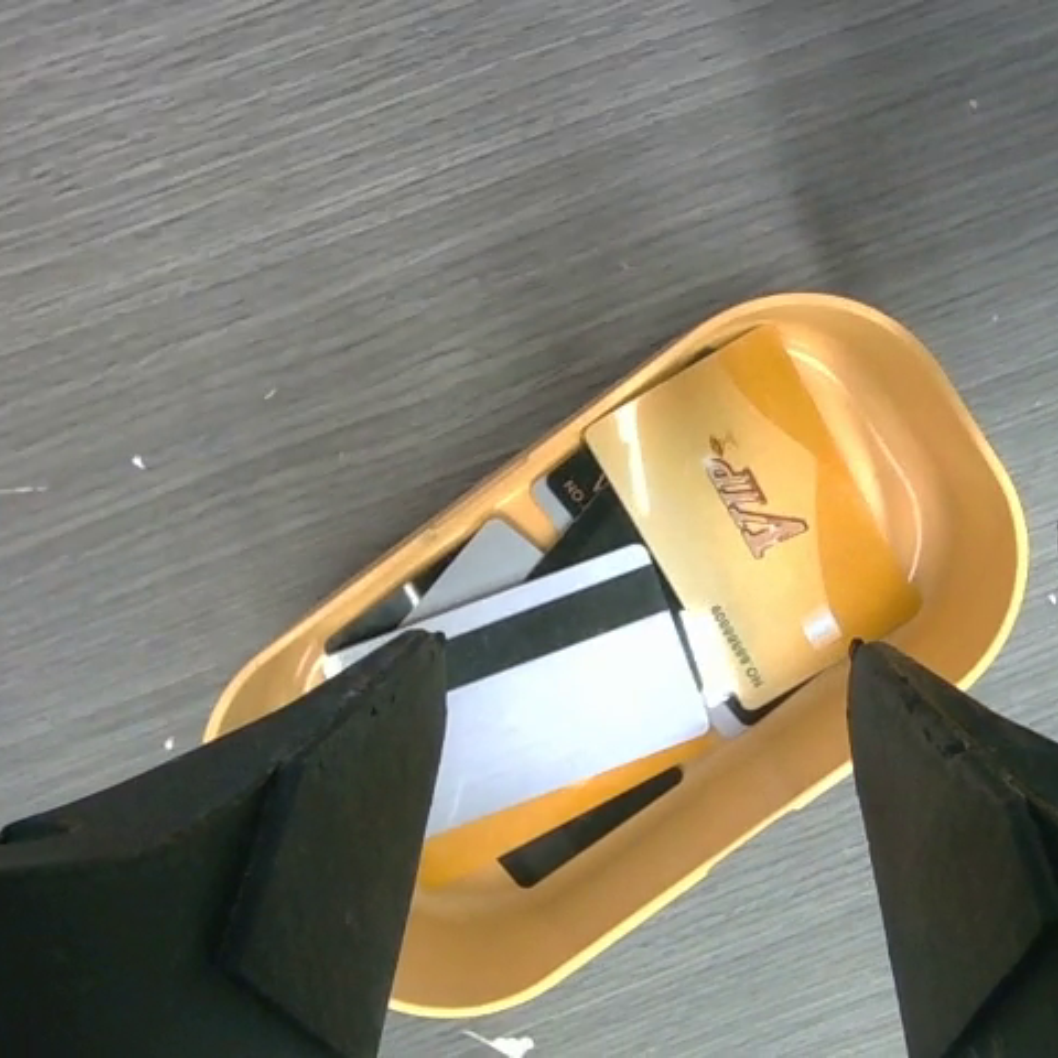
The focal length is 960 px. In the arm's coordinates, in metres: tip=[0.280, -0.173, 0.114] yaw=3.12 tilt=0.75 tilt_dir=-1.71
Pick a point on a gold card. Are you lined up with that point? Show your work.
Gold card: pixel (726, 472)
Where the gripper would land if it went straight down: (609, 561)
Offset right in the image ≈ 0.030 m
Offset up in the image ≈ 0.022 m
Image right, in the arm's axes = (cos(yaw), sin(yaw)) = (cos(3.12), sin(3.12)) = (-1.000, 0.022)
Image up, in the arm's axes = (-sin(yaw), cos(yaw)) = (-0.022, -1.000)
Move = offset right × image right + offset up × image up = 0.030 × (-1.000, 0.022) + 0.022 × (-0.022, -1.000) = (-0.030, -0.021) m
Target = tip + move = (0.280, -0.173) + (-0.030, -0.021) = (0.250, -0.194) m
Length of the move = √((-0.030)² + (-0.021)²) = 0.037 m
Lined up (within 0.02 m)? 0.037 ≥ 0.02, so no
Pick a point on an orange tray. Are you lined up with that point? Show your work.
Orange tray: pixel (499, 937)
Where the gripper would land if it went straight down: (609, 561)
Offset right in the image ≈ -0.029 m
Offset up in the image ≈ -0.096 m
Image right, in the arm's axes = (cos(yaw), sin(yaw)) = (cos(3.12), sin(3.12)) = (-1.000, 0.022)
Image up, in the arm's axes = (-sin(yaw), cos(yaw)) = (-0.022, -1.000)
Move = offset right × image right + offset up × image up = -0.029 × (-1.000, 0.022) + (-0.096) × (-0.022, -1.000) = (0.031, 0.095) m
Target = tip + move = (0.280, -0.173) + (0.031, 0.095) = (0.311, -0.078) m
Length of the move = √(0.031² + 0.095²) = 0.100 m
Lined up (within 0.02 m)? 0.100 ≥ 0.02, so no
